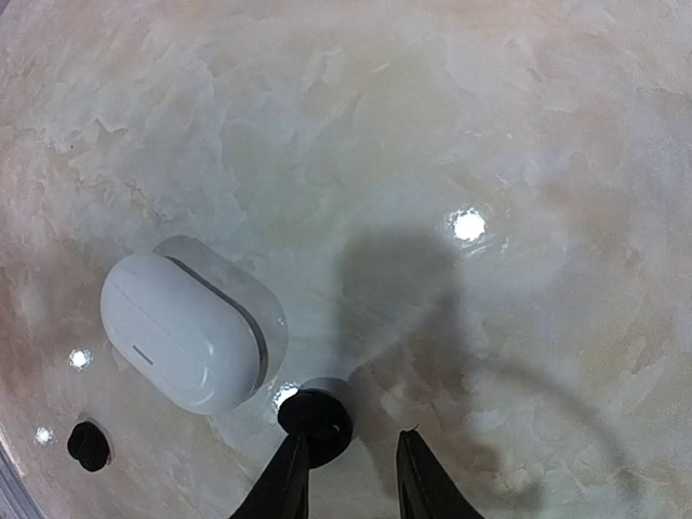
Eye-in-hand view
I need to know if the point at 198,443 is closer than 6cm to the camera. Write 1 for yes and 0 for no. 0
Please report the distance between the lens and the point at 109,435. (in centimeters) The camera is 13.8cm from the point at 109,435.
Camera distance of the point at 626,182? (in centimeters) 9.3cm.
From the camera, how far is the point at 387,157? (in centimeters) 11.1cm or so.
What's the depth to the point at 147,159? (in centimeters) I'd say 13.3cm.
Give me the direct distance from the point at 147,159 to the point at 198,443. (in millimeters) 117mm or so.
